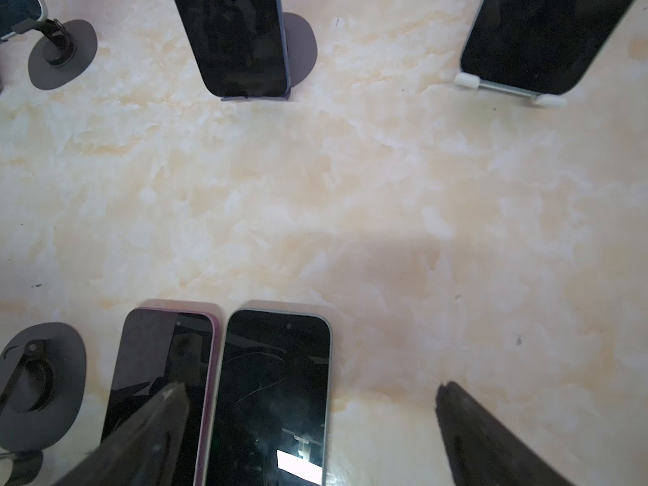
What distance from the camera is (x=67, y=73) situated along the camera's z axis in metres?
0.27

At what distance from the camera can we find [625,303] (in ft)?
0.55

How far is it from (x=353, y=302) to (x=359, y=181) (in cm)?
8.3

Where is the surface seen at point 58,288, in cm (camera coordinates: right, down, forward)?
(-21.7, 3.5, 21.0)

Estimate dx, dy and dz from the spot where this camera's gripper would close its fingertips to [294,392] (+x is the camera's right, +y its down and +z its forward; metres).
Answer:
(-0.012, 0.035, 0.071)

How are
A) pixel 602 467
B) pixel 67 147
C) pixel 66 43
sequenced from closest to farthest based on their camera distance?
pixel 602 467, pixel 67 147, pixel 66 43

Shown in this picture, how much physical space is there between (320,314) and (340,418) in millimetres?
59

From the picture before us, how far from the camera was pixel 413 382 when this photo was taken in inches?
6.63

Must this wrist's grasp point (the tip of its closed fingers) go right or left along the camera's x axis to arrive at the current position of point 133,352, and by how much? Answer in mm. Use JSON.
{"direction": "left", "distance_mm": 126}

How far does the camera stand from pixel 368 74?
22.7 centimetres

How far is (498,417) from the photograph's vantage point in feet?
0.53

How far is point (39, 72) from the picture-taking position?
27.4 centimetres

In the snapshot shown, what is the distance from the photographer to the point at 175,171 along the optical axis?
0.740ft

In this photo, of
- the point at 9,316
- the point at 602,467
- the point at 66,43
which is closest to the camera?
the point at 602,467

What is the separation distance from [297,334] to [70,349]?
6.99 inches

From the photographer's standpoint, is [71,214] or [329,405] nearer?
[329,405]

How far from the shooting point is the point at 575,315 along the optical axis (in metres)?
0.17

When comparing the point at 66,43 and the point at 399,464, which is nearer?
the point at 399,464

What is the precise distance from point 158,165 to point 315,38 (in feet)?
0.57

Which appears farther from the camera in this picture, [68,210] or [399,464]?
[68,210]

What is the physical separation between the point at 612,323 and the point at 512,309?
5.1 cm

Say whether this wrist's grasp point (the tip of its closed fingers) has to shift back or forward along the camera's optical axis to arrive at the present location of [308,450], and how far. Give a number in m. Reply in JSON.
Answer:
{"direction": "forward", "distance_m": 0.063}

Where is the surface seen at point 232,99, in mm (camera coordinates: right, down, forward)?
(-77, -112, 225)

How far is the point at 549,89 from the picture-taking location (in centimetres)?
18.1

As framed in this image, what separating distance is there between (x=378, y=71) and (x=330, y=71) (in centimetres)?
4.0

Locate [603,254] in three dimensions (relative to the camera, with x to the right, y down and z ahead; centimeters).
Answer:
(16.9, 0.6, 17.6)

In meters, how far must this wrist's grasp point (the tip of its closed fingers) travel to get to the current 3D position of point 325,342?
0.08
